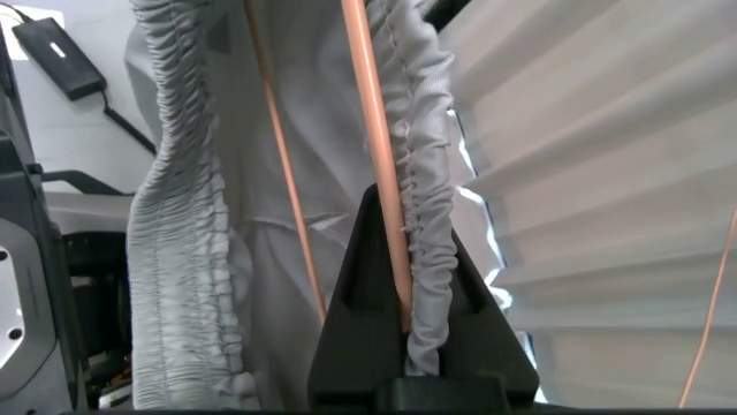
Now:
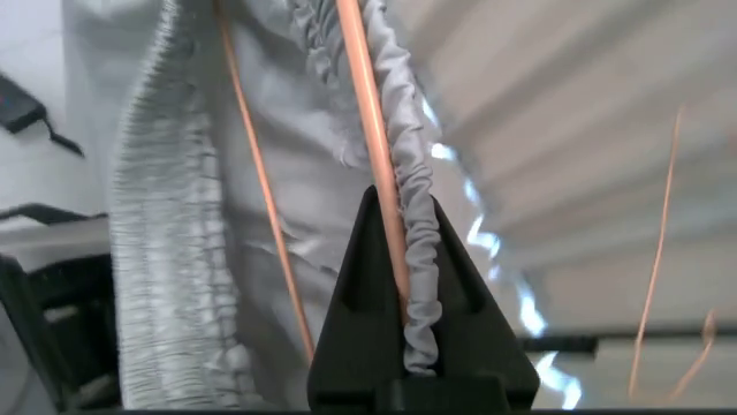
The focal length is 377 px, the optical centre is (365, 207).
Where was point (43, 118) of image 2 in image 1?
[102, 90]
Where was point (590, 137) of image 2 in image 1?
[627, 208]
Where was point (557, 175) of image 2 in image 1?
[587, 240]
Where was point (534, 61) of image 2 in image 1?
[583, 123]
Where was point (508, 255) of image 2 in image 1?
[521, 310]
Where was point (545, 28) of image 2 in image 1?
[599, 92]
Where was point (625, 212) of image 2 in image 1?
[653, 292]
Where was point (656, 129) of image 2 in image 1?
[701, 214]
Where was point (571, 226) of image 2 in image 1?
[593, 294]
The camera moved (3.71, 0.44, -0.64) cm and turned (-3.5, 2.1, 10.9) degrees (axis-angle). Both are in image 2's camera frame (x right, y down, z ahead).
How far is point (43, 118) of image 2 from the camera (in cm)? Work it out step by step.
Match in image 1: (102, 90)
Lens distortion: small
Without the rotation = (102, 90) rotated by (3.5, -2.1, -10.9) degrees = (55, 117)
Parallax in x = 55 - 43 = 12 px
Pixels from centre = 55 - 365 = -310 px
Depth = (focal length * move right - pixels from centre * move ahead) / parallax = (377 * 3.71 - (-310) * (-0.64)) / 12 = (1398.67 - 198.4) / 12 = 1200.27 / 12 = 100.0 cm
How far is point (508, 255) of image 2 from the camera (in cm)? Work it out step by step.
Match in image 1: (521, 310)
Lens distortion: small
Without the rotation = (521, 310) rotated by (3.5, -2.1, -10.9) degrees = (517, 255)
Parallax in x = 517 - 508 = 9 px, too small to triangulate
Estimated depth ~ 152.2 cm
